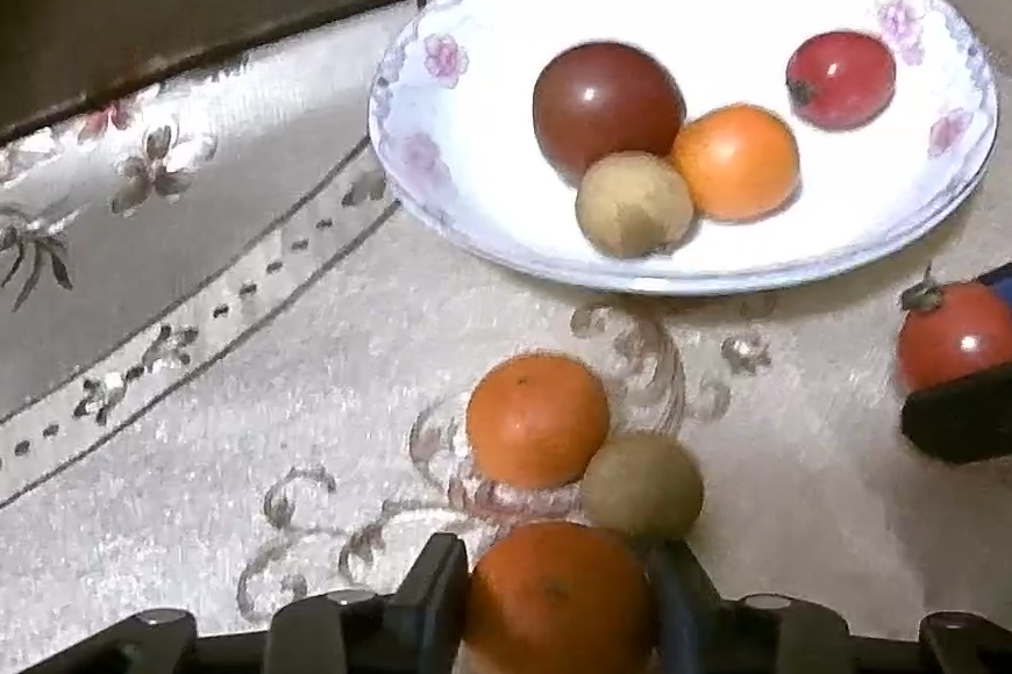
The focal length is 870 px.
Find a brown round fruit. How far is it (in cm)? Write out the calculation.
Position in the image: (634, 205)
Edge pixels: (577, 222), (688, 187)
Size in the image = sqrt((688 - 577)^2 + (222 - 187)^2) = 116 px
Actual size ≈ 2.9 cm
Depth = focal length * actual size / size in the image = 870 * 2.9 / 116 = 21.8 cm
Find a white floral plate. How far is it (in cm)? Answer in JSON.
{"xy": [948, 179], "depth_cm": 19.7}
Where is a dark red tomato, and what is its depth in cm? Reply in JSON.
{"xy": [607, 106], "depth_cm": 21.4}
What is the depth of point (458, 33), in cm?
27.0
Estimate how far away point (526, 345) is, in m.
0.218
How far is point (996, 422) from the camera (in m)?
0.141
